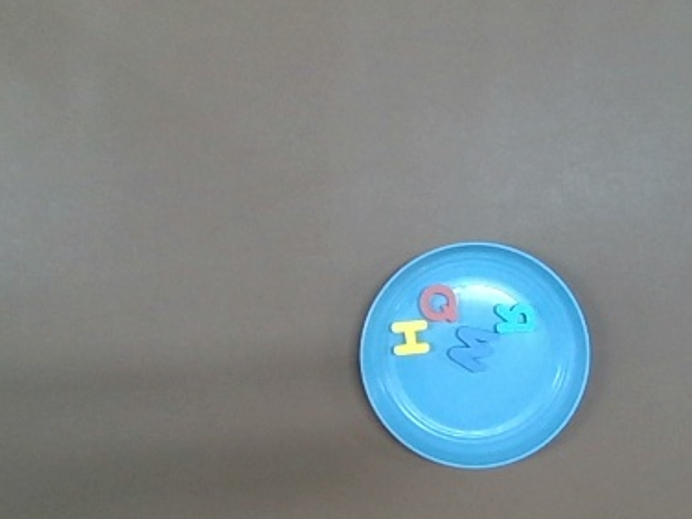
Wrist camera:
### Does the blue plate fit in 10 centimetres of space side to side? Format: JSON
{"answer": false}

